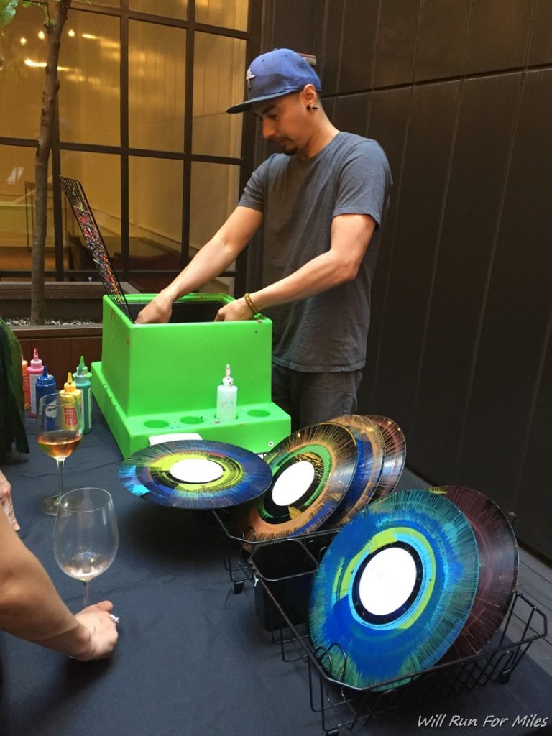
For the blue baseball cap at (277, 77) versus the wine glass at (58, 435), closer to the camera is the wine glass.
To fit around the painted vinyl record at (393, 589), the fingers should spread 0.3 m.
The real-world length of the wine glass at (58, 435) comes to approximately 0.2 m.
